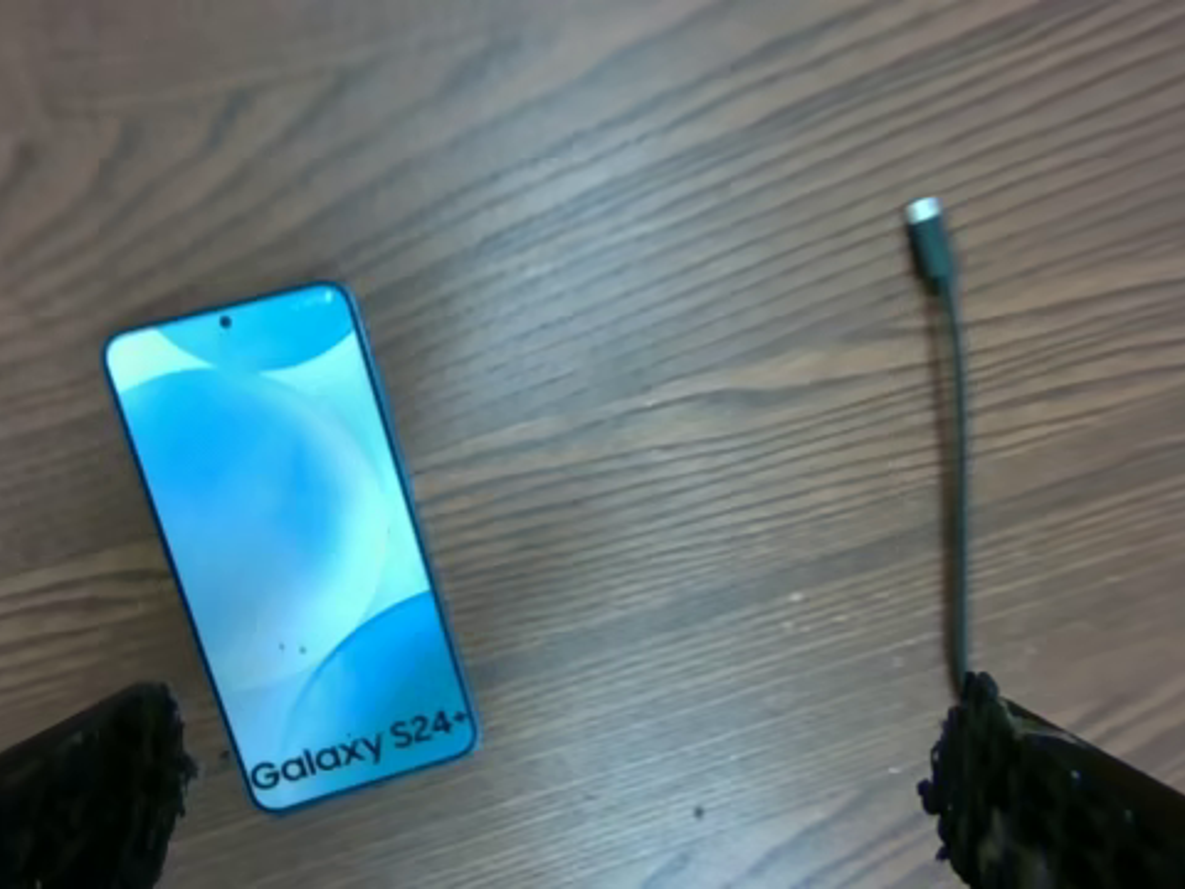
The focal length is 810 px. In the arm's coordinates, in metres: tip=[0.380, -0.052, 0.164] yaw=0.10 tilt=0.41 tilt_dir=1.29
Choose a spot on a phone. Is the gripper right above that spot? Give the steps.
Phone: pixel (245, 381)
Going straight down, the gripper lands at: (489, 507)
Gap right in the picture ~ -0.072 m
Gap up in the picture ~ 0.039 m
Picture right, in the arm's axes = (cos(yaw), sin(yaw)) = (cos(0.10), sin(0.10)) = (0.995, 0.100)
Picture up, in the arm's axes = (-sin(yaw), cos(yaw)) = (-0.100, 0.995)
Move = gap right * picture right + gap up * picture up = -0.072 * (0.995, 0.100) + 0.039 * (-0.100, 0.995) = (-0.076, 0.032) m
New position = tip + move = (0.380, -0.052) + (-0.076, 0.032) = (0.304, -0.020) m
Distance to move = sqrt((-0.076)**2 + 0.032**2) = 0.082 m
Lined up (within 0.02 m)? 0.082 >= 0.02, so no
